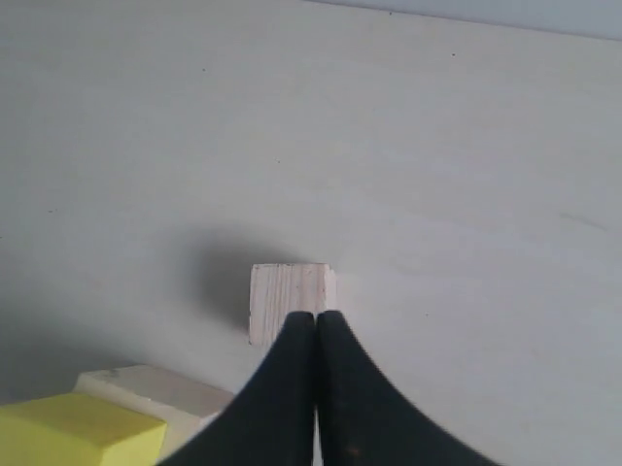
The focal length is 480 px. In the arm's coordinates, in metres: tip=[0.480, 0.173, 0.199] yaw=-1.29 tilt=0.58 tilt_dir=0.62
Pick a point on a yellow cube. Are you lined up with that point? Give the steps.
Yellow cube: at (74, 429)
Spot straight below the gripper: (371, 320)
Offset right in the picture ≈ -0.132 m
Offset up in the picture ≈ -0.049 m
Picture right, in the arm's axes = (cos(yaw), sin(yaw)) = (cos(-1.29), sin(-1.29)) = (0.277, -0.961)
Picture up, in the arm's axes = (-sin(yaw), cos(yaw)) = (0.961, 0.277)
Move = offset right × picture right + offset up × picture up = -0.132 × (0.277, -0.961) + (-0.049) × (0.961, 0.277) = (-0.084, 0.113) m
Target = tip + move = (0.480, 0.173) + (-0.084, 0.113) = (0.396, 0.286) m
Distance to move = √((-0.084)² + 0.113²) = 0.141 m
Lined up (within 0.02 m)? 0.141 ≥ 0.02, so no
